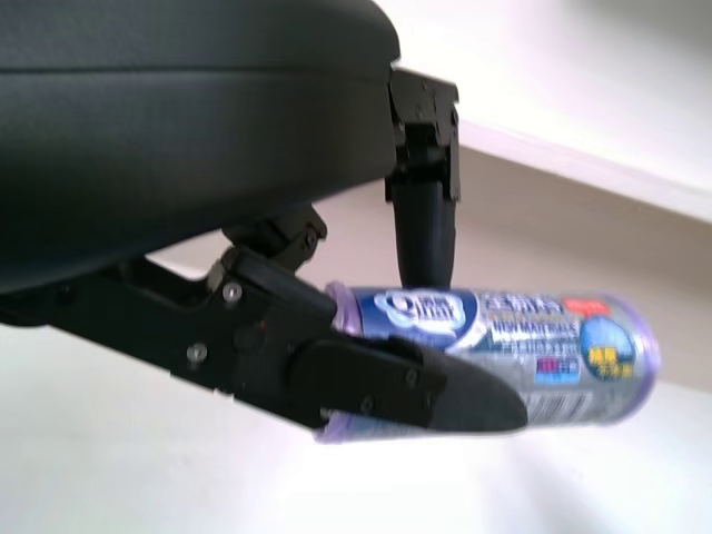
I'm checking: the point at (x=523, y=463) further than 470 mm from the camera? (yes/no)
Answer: no
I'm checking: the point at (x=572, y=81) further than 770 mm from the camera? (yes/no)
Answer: no
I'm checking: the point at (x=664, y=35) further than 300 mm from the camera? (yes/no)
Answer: yes
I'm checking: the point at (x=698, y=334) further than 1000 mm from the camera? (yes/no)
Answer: no
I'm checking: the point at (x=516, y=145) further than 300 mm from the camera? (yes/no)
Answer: yes
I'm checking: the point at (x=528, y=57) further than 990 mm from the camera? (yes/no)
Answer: no
